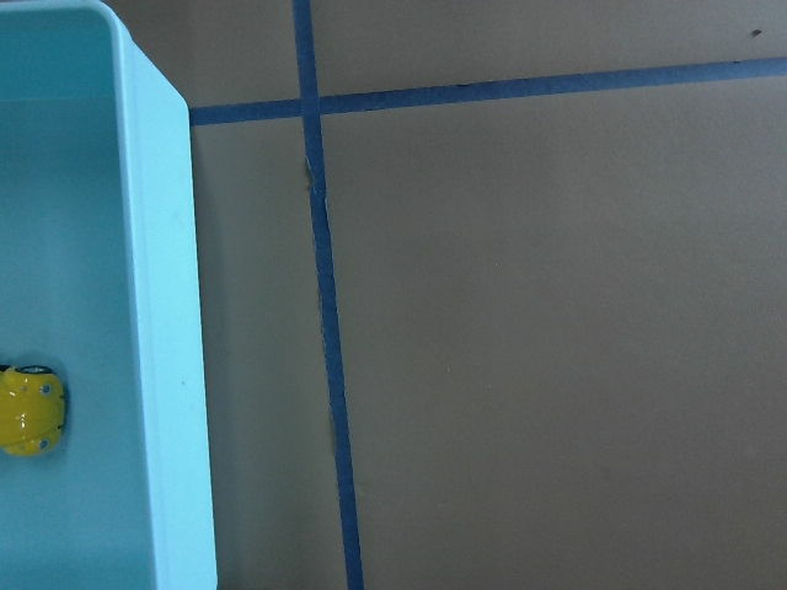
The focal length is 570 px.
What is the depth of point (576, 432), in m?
0.346
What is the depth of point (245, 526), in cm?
34.8
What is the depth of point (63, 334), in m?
0.336
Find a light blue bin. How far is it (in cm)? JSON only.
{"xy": [107, 513], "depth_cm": 34.4}
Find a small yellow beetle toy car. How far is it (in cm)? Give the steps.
Pixel: (31, 390)
Endpoints: (32, 365), (32, 455)
Size in the image = 455 - 365 = 90 px
Physical size ≈ 5.1 cm
Distance from the camera = focal length × physical size / size in the image = 570 × 5.1 / 90 = 32.3 cm
